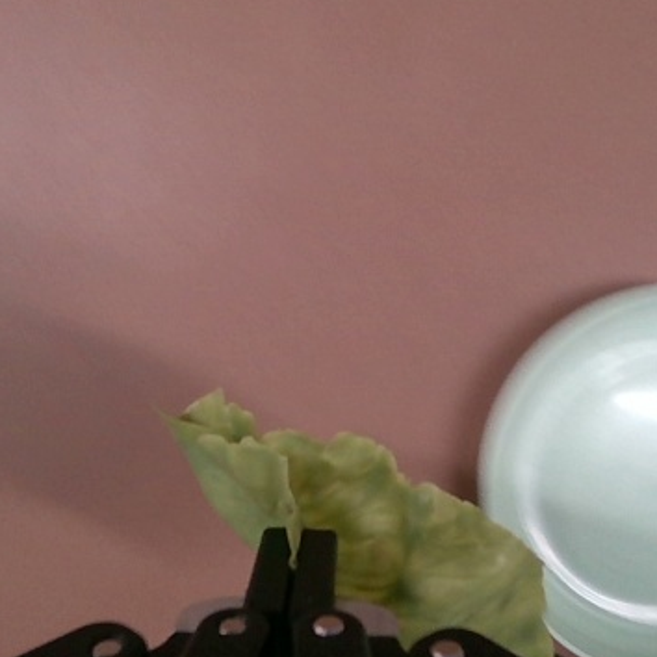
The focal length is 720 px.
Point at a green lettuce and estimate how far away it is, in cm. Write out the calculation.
Location: (422, 553)
Endpoints: (186, 411), (552, 648)
Span in the image = √((552 − 186)² + (648 − 411)²) = 436 px
Actual span ≈ 10.4 cm
Distance from the camera = focal length × actual span / span in the image = 720 × 10.4 / 436 = 17.2 cm
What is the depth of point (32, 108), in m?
0.386
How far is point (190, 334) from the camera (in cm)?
38.4
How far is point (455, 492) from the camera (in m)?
0.381
